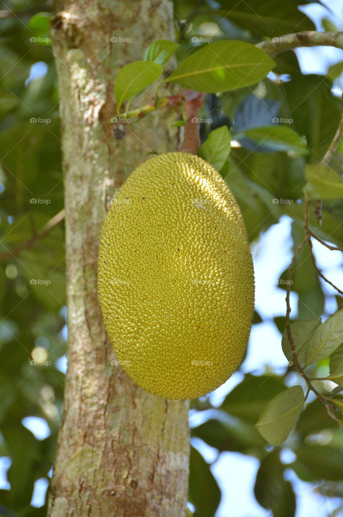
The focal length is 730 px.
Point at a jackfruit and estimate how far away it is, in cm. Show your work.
Pixel: (176, 278)
Edge pixels: (170, 154), (182, 398)
Apparent size = √((182 - 170)² + (398 - 154)²) = 244 px
Real size ≈ 29.4 cm
Distance from the camera = focal length · real size / apparent size = 730 · 29.4 / 244 = 88.0 cm
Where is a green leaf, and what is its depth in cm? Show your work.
Pixel: (222, 66)
Edge pixels: (164, 80), (272, 60)
Apparent size = √((272 - 164)² + (80 - 60)²) = 110 px
Real size ≈ 14.6 cm
Distance from the camera = focal length · real size / apparent size = 730 · 14.6 / 110 = 96.9 cm
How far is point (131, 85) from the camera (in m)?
1.000
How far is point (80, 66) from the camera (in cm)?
108.0
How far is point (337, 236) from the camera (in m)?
1.261
